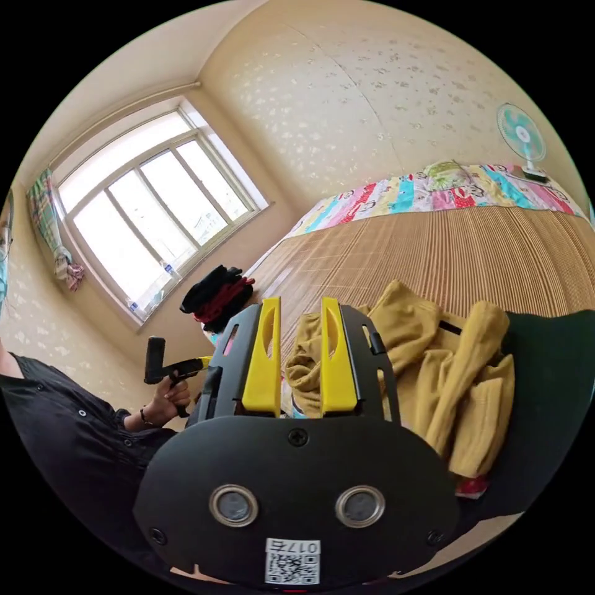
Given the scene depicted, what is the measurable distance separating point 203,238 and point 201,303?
1.212 metres

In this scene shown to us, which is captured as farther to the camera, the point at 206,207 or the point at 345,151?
the point at 206,207

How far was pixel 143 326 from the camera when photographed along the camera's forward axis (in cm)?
117.2

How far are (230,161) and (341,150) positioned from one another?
124.4cm

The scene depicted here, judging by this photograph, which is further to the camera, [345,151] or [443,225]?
[345,151]

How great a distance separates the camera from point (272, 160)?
1.562 metres

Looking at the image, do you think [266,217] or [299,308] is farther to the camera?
[266,217]

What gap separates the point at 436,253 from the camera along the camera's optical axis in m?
0.423

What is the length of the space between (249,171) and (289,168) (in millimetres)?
462

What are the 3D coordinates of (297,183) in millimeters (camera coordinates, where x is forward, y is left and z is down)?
(1688, 17, -1360)

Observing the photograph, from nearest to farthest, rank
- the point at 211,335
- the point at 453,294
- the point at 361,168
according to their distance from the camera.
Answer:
the point at 453,294 → the point at 211,335 → the point at 361,168

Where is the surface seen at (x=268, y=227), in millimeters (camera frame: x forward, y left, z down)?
(1802, 339, -859)

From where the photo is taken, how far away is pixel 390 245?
22.54 inches

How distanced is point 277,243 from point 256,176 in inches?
41.92

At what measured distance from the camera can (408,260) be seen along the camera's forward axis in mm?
473

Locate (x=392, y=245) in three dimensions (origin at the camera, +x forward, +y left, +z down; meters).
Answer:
(0.568, -0.343, -0.220)

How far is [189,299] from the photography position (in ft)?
2.389

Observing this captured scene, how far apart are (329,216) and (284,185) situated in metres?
1.050

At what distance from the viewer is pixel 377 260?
1.838ft

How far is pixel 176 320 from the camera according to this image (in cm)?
135.8

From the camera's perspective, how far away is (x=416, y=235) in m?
0.531

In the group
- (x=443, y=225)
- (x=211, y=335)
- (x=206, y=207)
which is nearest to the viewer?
(x=443, y=225)

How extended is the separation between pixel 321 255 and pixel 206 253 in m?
1.252
